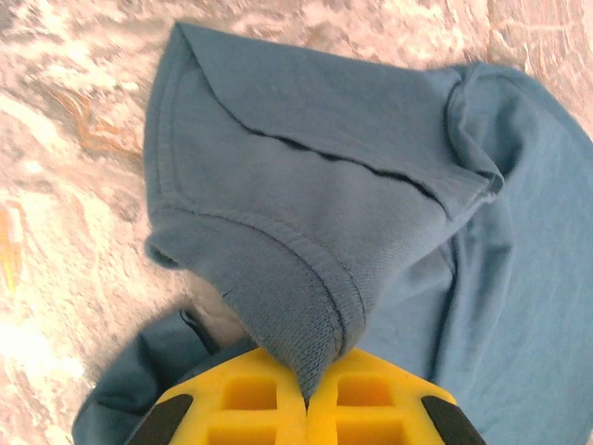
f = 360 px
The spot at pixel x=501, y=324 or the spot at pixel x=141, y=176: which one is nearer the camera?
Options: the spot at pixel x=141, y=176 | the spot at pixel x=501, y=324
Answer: the spot at pixel x=141, y=176
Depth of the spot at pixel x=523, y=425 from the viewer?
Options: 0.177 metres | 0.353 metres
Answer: 0.353 metres
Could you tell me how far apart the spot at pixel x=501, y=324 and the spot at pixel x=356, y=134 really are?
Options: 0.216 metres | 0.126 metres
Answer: 0.216 metres
